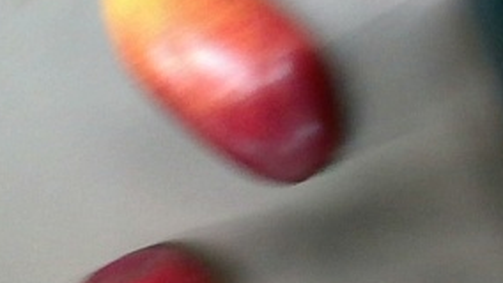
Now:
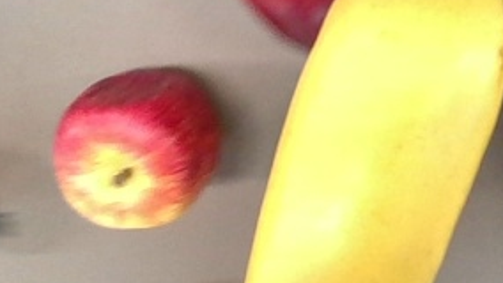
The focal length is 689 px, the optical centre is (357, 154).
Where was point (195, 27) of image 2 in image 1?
[169, 198]
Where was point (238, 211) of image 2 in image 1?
out of view
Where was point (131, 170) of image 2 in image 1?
out of view
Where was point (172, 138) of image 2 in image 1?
out of view
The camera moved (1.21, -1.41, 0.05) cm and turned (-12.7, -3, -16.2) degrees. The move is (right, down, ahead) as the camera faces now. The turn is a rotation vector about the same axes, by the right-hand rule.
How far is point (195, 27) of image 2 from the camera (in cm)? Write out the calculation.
In image 1: (169, 198)
Lens distortion: small
With the camera's turn undone = (169, 198) rotated by (12.7, 3, 16.2) degrees = (221, -3)
Disparity in y = -3 − 27 = -30 px
Pixels from centre = -3 − 154 = -157 px
Depth = (focal length × move down − pixels from centre × move ahead) / disparity = (689 × (-1.41) − (-157) × 0.05) / (-30) = (-971.49 − (-7.85)) / (-30) = -963.64 / (-30) = 32.1 cm
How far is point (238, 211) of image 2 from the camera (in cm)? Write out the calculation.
In image 1: out of view, so can't triangulate
Depth ≈ 37.2 cm
